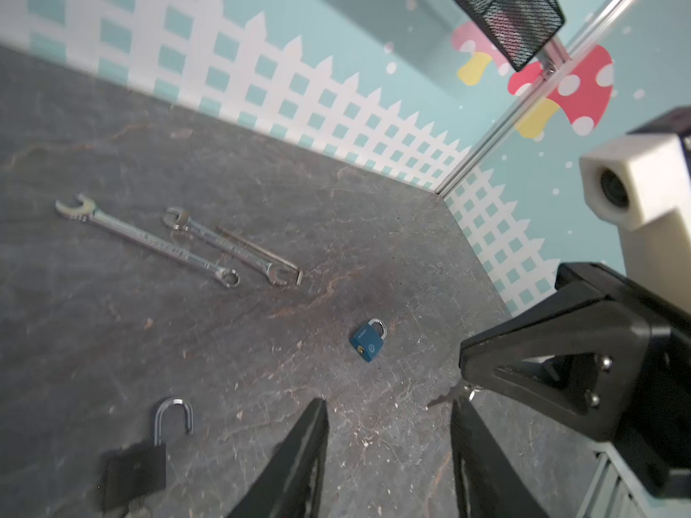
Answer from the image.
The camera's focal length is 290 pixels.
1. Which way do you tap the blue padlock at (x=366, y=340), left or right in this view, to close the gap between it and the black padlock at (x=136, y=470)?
left
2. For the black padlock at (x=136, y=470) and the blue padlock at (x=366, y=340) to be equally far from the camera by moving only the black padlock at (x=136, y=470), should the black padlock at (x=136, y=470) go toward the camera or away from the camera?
away from the camera
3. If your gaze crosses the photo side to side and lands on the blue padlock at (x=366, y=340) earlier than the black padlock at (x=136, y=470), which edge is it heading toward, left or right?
left
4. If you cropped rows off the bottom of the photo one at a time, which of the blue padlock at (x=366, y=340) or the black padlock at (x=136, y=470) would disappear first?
the black padlock
